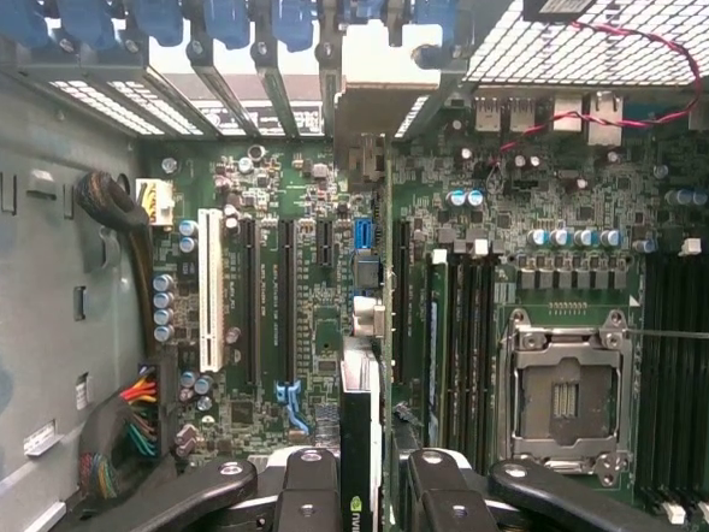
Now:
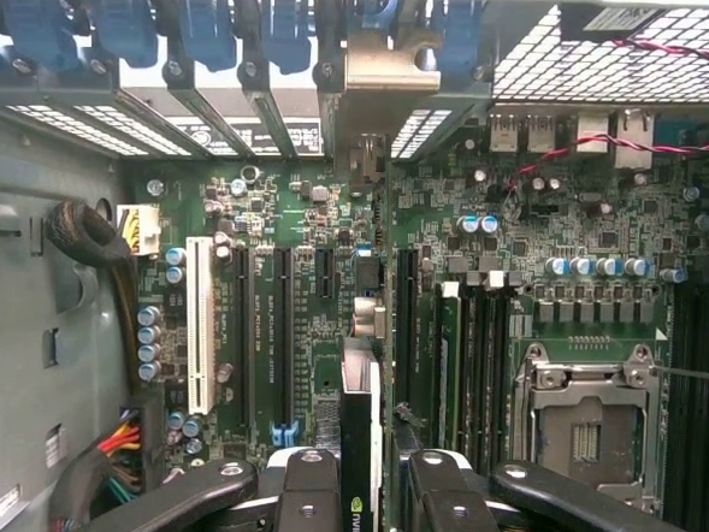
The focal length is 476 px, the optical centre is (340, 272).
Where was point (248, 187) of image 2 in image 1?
[254, 164]
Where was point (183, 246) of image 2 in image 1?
[195, 218]
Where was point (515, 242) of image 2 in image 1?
[499, 215]
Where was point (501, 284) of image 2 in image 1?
[486, 252]
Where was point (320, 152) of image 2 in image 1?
[321, 132]
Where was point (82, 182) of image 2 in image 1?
[106, 157]
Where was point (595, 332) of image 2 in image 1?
[573, 299]
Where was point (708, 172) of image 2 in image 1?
[676, 152]
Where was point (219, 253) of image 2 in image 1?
[228, 224]
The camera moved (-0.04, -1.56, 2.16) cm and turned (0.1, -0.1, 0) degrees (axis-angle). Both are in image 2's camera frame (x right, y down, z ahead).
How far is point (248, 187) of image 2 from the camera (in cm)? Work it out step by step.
In image 1: (254, 164)
Lens distortion: small
Corrected for the turn = (254, 164) rotated by (-0.1, 0.1, 0) degrees = (255, 165)
Shift in y = 165 − 187 = -22 px
Pixels from centre = 165 − 272 = -107 px
Depth = (focal length × move down − pixels from centre × move ahead) ÷ shift = (476 × (-1.56) − (-107) × 2.16) ÷ (-22) = (-742.56 − (-231.12)) ÷ (-22) = -511.44 ÷ (-22) = 23.2 cm
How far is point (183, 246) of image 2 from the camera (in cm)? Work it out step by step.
In image 1: (195, 218)
Lens distortion: small
Corrected for the turn = (195, 218) rotated by (-0.1, 0.1, 0) degrees = (196, 219)
Shift in y = 219 − 246 = -27 px
Pixels from centre = 219 − 272 = -53 px
Depth = (focal length × move down − pixels from centre × move ahead) ÷ shift = (476 × (-1.56) − (-53) × 2.16) ÷ (-27) = (-742.56 − (-114.48)) ÷ (-27) = -628.08 ÷ (-27) = 23.3 cm
